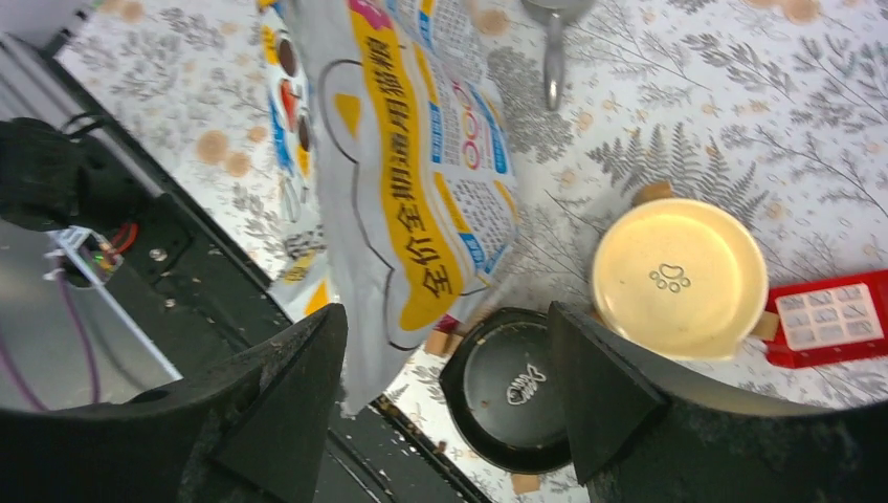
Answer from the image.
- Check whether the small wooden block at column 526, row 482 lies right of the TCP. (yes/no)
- Yes.
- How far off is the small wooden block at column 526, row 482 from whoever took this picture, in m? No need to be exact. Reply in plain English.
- Depth: 0.38 m.
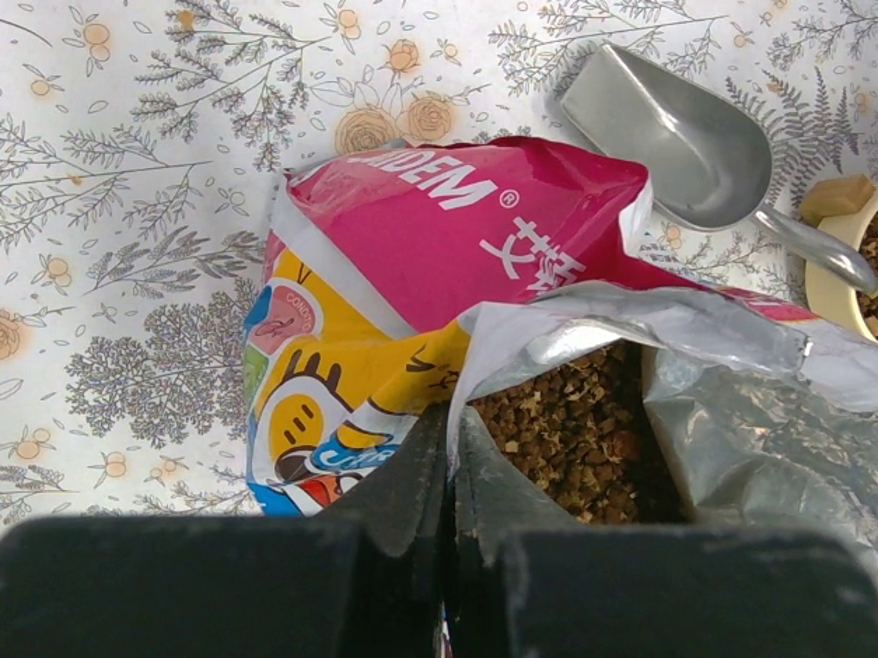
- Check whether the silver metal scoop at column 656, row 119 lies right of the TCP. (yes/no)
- Yes.
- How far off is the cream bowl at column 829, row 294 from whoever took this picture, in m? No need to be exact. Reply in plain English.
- Depth: 0.40 m.
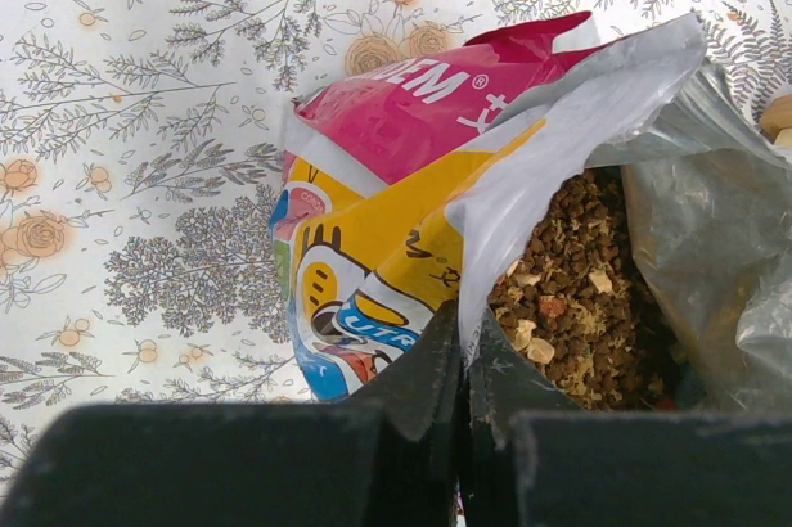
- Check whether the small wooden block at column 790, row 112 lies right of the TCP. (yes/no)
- Yes.
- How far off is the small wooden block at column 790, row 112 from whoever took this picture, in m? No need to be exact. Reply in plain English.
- Depth: 0.41 m.
